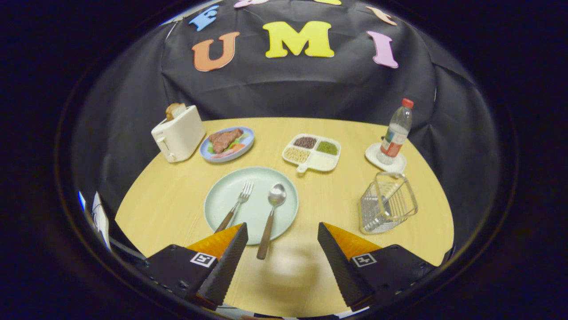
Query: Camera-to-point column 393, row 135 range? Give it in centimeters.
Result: 30.5 cm
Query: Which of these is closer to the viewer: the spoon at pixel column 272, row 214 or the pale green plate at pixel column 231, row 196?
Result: the spoon
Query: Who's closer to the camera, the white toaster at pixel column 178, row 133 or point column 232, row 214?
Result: point column 232, row 214
